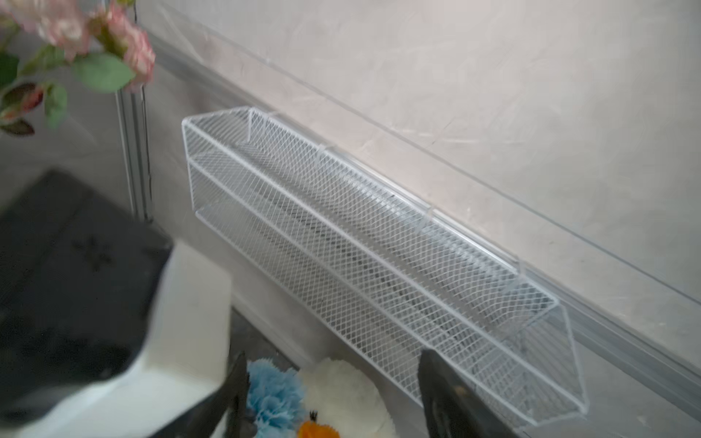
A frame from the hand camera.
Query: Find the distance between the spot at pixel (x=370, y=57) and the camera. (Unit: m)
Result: 0.273 m
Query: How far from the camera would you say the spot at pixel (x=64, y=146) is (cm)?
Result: 47.7 cm
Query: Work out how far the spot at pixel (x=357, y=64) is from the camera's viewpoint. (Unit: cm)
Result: 28.3 cm
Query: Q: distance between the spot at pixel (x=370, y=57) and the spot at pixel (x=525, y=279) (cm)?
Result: 27.6 cm
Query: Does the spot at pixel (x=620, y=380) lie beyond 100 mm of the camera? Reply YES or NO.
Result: YES
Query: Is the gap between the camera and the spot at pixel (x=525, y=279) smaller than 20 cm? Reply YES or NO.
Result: NO
